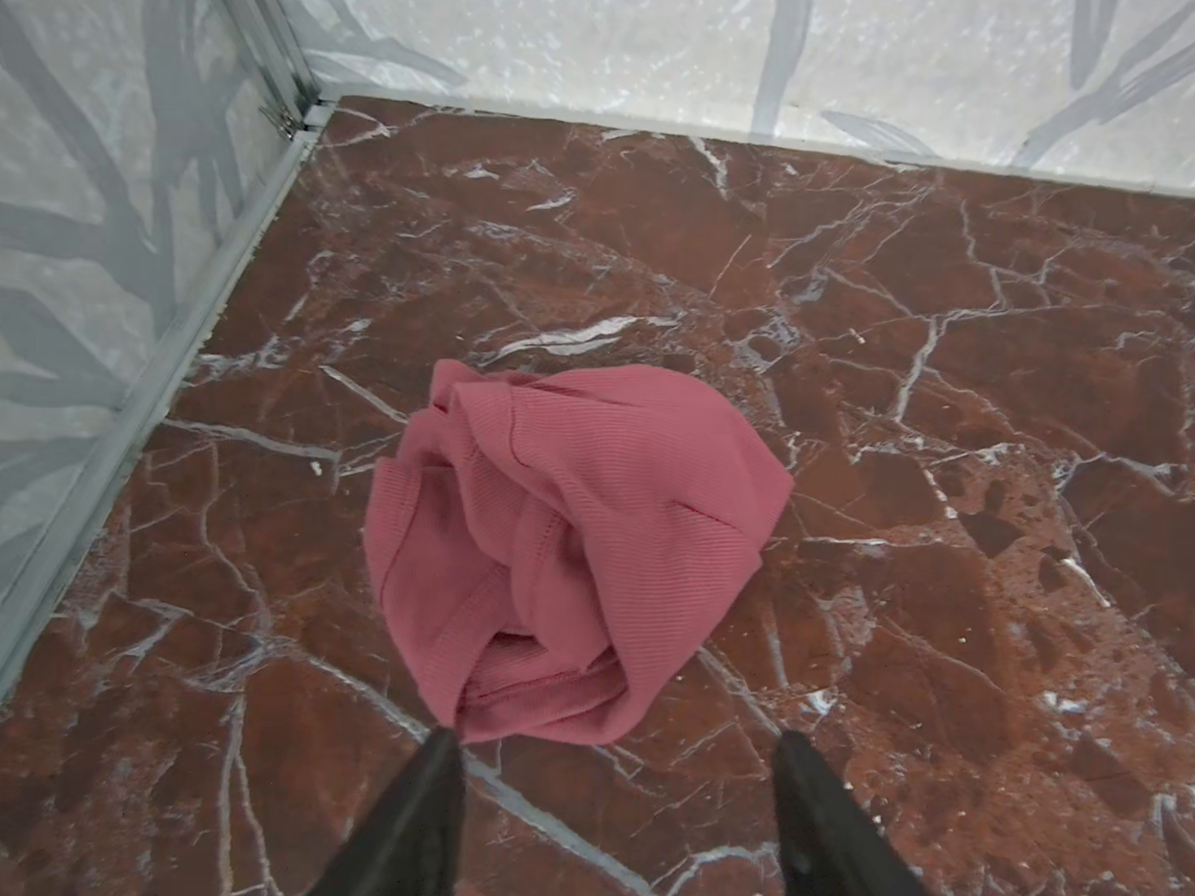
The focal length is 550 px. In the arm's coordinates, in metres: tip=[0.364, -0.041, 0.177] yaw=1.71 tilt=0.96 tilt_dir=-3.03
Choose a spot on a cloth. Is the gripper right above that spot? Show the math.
Cloth: pixel (575, 506)
Spot straight below the gripper: (606, 768)
Offset right in the image ≈ -0.012 m
Offset up in the image ≈ 0.079 m
Image right, in the arm's axes = (cos(yaw), sin(yaw)) = (cos(1.71), sin(1.71)) = (-0.139, 0.990)
Image up, in the arm's axes = (-sin(yaw), cos(yaw)) = (-0.990, -0.139)
Move = offset right × image right + offset up × image up = -0.012 × (-0.139, 0.990) + 0.079 × (-0.990, -0.139) = (-0.077, -0.023) m
New position = tip + move = (0.364, -0.041) + (-0.077, -0.023) = (0.287, -0.064) m
Length of the move = √((-0.077)² + (-0.023)²) = 0.080 m
Lined up (within 0.02 m)? 0.080 ≥ 0.02, so no
